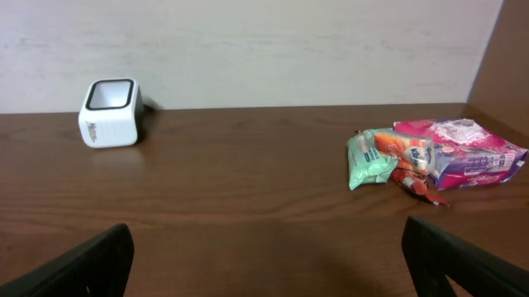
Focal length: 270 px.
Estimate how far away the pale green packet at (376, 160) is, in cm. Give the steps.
Actual size ≈ 6.5 cm
Edge pixels: (349, 162), (397, 159)
Size in the image = √((397 - 349)² + (162 - 159)²) = 48 px
Depth = focal length · actual size / size in the image = 270 · 6.5 / 48 = 36.6 cm
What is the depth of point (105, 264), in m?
0.077
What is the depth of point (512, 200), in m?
0.354
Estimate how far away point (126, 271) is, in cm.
8.8
